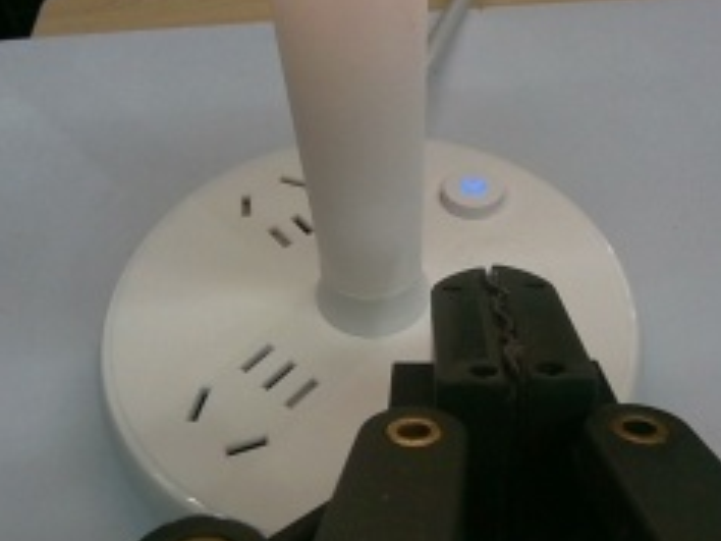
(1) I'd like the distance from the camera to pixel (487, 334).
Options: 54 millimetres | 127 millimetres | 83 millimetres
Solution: 83 millimetres
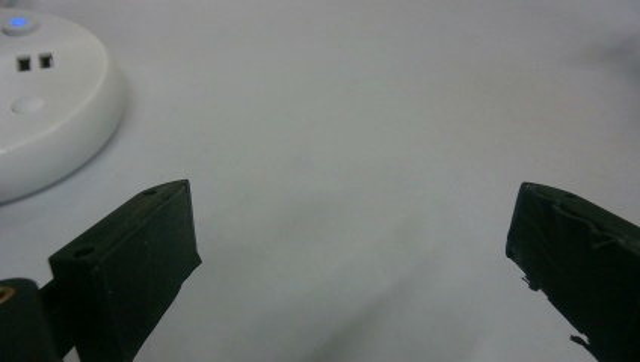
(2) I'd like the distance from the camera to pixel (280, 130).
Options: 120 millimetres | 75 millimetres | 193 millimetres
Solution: 193 millimetres
